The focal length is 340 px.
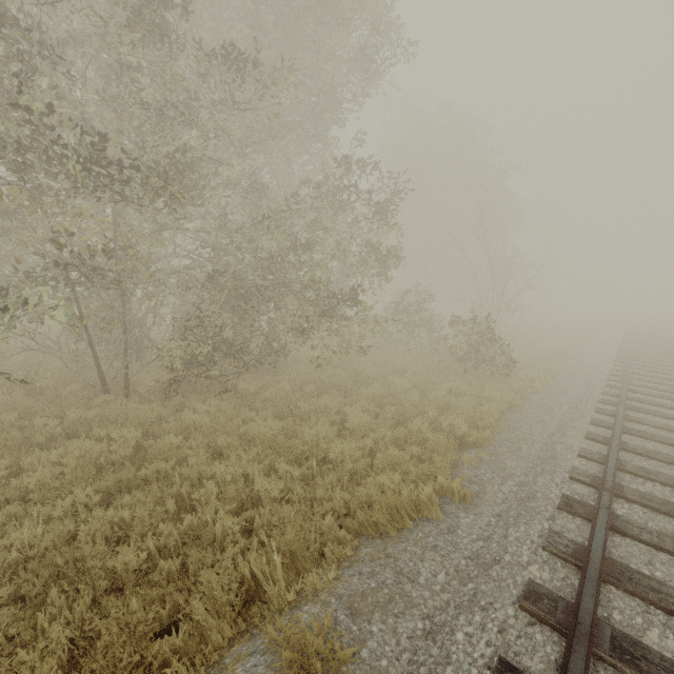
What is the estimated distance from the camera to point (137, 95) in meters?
7.52

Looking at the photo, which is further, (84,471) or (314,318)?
(314,318)

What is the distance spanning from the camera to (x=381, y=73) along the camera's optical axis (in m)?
10.2

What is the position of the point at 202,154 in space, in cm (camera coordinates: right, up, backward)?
(-278, 378, -697)

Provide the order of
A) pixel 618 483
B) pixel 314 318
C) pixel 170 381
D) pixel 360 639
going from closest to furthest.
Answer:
pixel 360 639 → pixel 618 483 → pixel 170 381 → pixel 314 318

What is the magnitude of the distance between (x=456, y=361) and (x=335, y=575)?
11.3 metres

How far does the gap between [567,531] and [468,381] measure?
22.4 feet

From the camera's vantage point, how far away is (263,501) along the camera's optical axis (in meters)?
5.22

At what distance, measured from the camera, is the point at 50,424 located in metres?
6.68

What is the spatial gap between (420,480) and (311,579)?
2.66 metres

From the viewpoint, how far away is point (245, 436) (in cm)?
703

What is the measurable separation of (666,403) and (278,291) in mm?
11298

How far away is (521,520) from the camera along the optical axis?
14.6ft

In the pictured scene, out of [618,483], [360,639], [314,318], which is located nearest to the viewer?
[360,639]

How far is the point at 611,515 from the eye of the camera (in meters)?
4.50

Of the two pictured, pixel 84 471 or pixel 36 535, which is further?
pixel 84 471

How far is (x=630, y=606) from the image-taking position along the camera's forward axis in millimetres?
3320

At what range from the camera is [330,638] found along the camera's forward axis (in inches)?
118

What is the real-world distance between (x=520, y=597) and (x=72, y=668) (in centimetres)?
433

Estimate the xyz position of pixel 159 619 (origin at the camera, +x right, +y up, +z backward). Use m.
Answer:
(-1.84, -2.93, -3.49)

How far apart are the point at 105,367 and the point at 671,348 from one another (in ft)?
82.1

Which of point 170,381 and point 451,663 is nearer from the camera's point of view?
point 451,663
